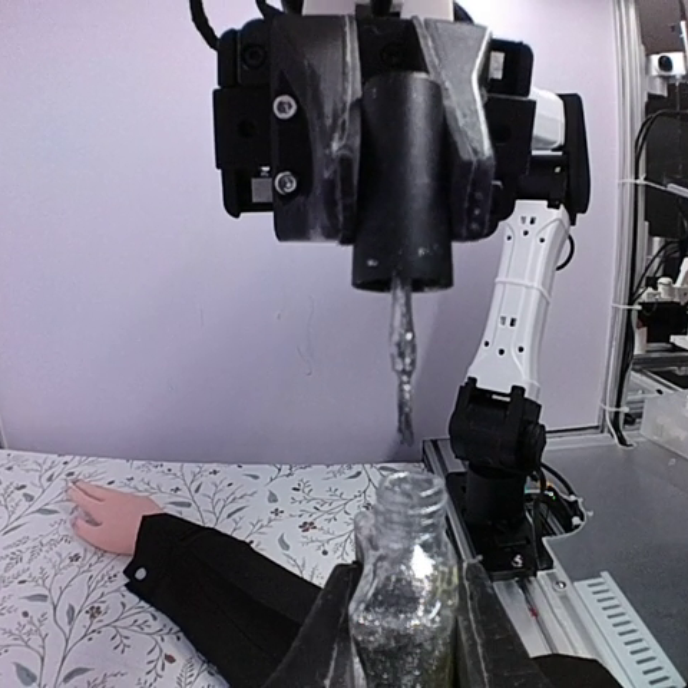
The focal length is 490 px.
Operator: how wide would u say the black cap is
Report lengths in cm.
Robot: 1.3
Operator: Checking: how far is the nails from my camera right now (cm)?
Robot: 44.3
Operator: Distance between the black cap at (403,188) and the open glitter-polish bottle at (407,588) please
Report lengths in cm.
Robot: 6.2
Operator: How far into the scene is the open glitter-polish bottle, counting from the camera (cm)?
Robot: 7.1
Operator: How far off is the black cap from whoever took this picture (cm)?
Robot: 7.1
